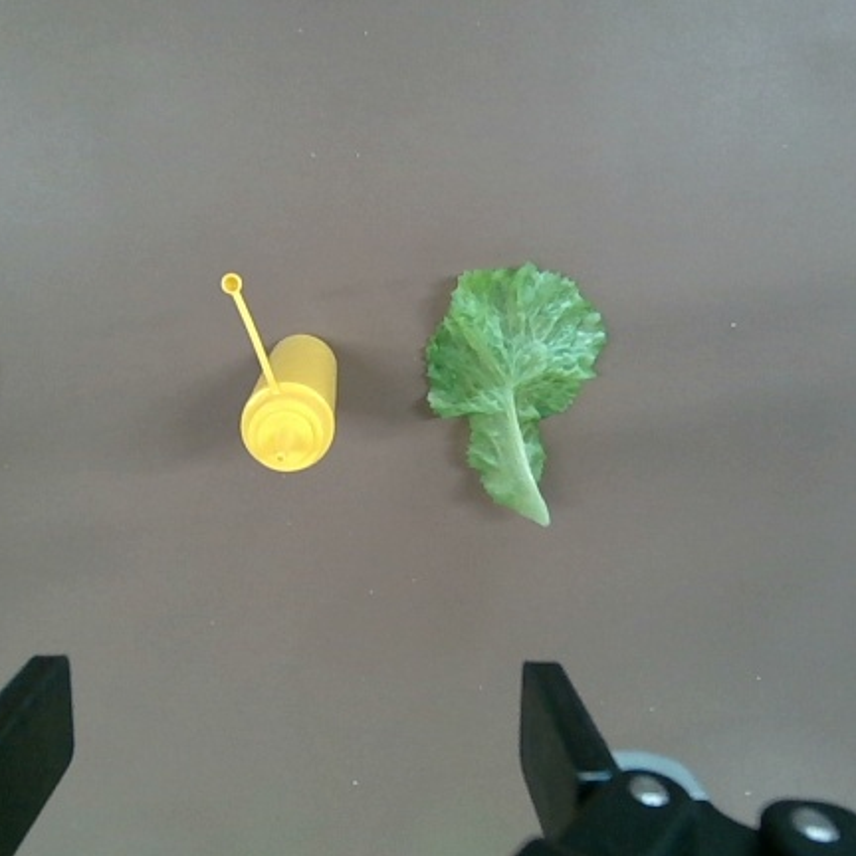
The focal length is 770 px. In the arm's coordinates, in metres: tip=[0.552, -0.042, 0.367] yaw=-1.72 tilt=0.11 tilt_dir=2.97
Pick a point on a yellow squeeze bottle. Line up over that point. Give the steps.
Yellow squeeze bottle: at (290, 411)
Going straight down, the gripper lands at: (328, 419)
Offset right in the picture ≈ -0.018 m
Offset up in the picture ≈ 0.006 m
Picture right, in the arm's axes = (cos(yaw), sin(yaw)) = (cos(-1.72), sin(-1.72)) = (-0.149, -0.989)
Picture up, in the arm's axes = (-sin(yaw), cos(yaw)) = (0.989, -0.149)
Move = offset right × picture right + offset up × picture up = -0.018 × (-0.149, -0.989) + 0.006 × (0.989, -0.149) = (0.009, 0.017) m
Goal = tip + move = (0.552, -0.042) + (0.009, 0.017) = (0.561, -0.025) m
Length of the move = √(0.009² + 0.017²) = 0.019 m
Lined up before moving (within 0.02 m)? 0.019 < 0.02, so yes
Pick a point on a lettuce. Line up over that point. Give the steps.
Lettuce: at (518, 341)
Going straight down, the gripper lands at: (328, 419)
Offset right in the picture ≈ 0.122 m
Offset up in the picture ≈ 0.018 m
Picture right, in the arm's axes = (cos(yaw), sin(yaw)) = (cos(-1.72), sin(-1.72)) = (-0.149, -0.989)
Picture up, in the arm's axes = (-sin(yaw), cos(yaw)) = (0.989, -0.149)
Move = offset right × picture right + offset up × picture up = 0.122 × (-0.149, -0.989) + 0.018 × (0.989, -0.149) = (0.000, -0.123) m
Goal = tip + move = (0.552, -0.042) + (0.000, -0.123) = (0.552, -0.165) m
Length of the move = √(0.000² + (-0.123)²) = 0.123 m
Lined up before moving (within 0.02 m)? 0.123 ≥ 0.02, so no
